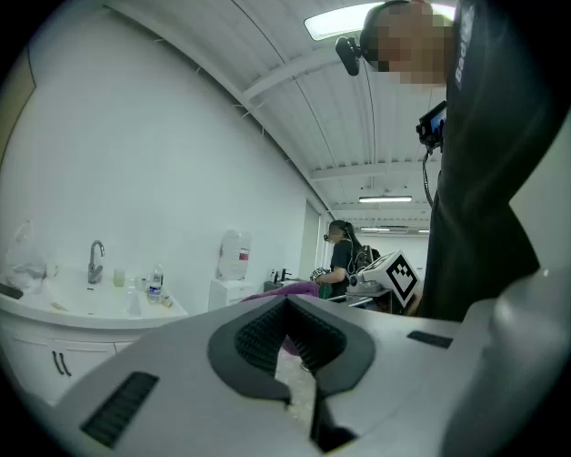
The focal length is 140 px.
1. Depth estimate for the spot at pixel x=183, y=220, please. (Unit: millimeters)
I'd say 962 millimeters.
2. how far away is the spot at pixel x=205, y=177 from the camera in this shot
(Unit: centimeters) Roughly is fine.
The spot at pixel x=205, y=177 sits about 112 centimeters away.
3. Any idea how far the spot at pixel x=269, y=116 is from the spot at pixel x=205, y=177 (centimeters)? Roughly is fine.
Estimated: 132 centimeters.
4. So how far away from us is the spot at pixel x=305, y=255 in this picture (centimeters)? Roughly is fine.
It's roughly 334 centimeters from the lens.
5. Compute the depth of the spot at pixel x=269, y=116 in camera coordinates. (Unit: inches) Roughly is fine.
I'd estimate 63 inches.
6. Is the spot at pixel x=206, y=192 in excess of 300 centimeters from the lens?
No
